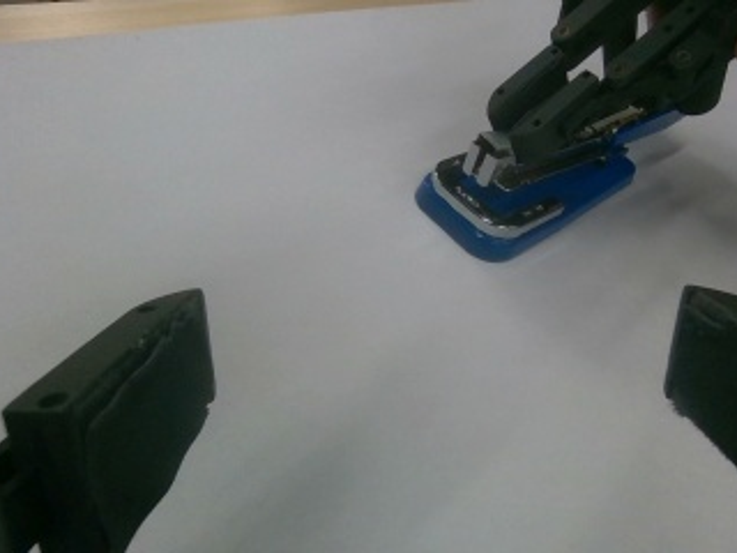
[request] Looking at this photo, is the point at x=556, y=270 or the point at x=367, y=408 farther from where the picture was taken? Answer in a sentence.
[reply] The point at x=556, y=270 is farther.
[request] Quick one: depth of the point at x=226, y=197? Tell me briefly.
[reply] Maybe 22.3 cm.
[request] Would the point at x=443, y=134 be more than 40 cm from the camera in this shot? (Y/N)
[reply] N.
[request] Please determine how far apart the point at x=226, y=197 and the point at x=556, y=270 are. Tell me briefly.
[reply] Around 15.1 cm, point to point.
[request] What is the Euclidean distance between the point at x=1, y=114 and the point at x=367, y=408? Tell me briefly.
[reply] Straight line: 21.7 cm.
